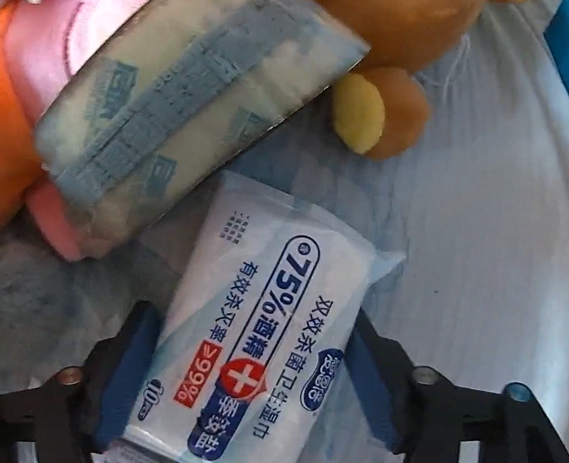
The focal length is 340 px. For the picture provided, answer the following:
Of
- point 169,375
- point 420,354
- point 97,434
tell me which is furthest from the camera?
point 420,354

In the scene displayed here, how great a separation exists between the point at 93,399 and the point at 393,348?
7.7 cm

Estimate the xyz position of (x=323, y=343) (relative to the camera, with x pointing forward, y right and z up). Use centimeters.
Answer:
(9.1, 1.1, -3.1)

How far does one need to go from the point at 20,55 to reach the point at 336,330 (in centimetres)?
11.0

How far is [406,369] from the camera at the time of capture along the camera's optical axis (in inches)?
3.16

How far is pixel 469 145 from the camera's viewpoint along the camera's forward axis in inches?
5.32

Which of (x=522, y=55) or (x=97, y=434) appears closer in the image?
(x=97, y=434)

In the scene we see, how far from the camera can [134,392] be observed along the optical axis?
0.077m

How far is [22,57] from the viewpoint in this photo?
56 millimetres

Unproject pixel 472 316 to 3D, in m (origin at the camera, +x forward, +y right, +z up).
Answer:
(0.121, 0.076, -0.035)

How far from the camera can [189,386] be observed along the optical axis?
82mm

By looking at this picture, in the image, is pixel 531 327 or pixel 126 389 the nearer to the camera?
pixel 126 389

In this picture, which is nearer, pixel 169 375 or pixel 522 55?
pixel 169 375

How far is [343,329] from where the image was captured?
0.093 meters

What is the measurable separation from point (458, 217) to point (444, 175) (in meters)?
0.018

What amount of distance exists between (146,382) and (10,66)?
0.090 meters

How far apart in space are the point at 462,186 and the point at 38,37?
155 millimetres

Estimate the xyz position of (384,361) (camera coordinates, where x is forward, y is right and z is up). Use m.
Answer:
(0.083, 0.027, -0.034)

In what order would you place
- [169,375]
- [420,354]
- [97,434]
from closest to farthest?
[97,434] → [169,375] → [420,354]

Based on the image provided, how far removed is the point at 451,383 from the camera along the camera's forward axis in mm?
74

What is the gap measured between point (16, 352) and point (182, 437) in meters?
0.063

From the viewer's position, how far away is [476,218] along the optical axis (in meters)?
0.128

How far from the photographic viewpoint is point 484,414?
2.61 inches
